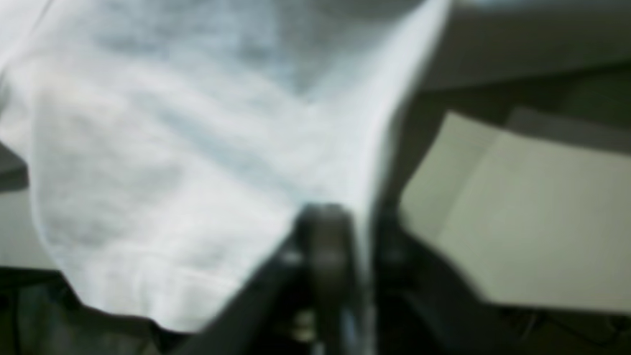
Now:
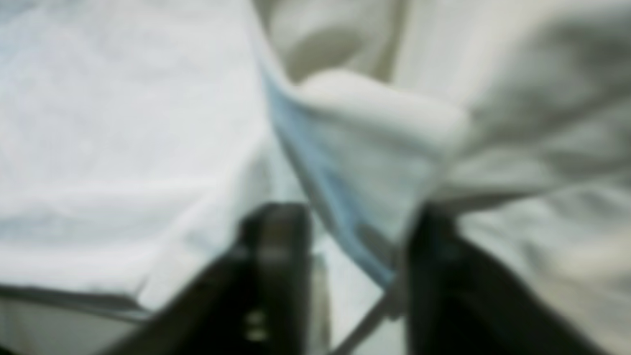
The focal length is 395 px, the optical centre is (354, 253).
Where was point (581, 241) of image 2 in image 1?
out of view
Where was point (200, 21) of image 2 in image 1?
out of view
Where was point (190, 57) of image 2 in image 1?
out of view
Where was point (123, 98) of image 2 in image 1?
out of view
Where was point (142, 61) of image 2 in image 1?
out of view
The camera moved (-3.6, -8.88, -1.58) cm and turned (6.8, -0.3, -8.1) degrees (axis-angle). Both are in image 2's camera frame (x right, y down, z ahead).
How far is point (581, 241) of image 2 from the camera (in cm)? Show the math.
Same point in image 1: out of view, so can't triangulate
Estimated depth ≈ 11.6 cm
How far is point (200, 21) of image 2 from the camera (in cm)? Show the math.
Same point in image 1: out of view, so can't triangulate
Estimated depth ≈ 21.6 cm
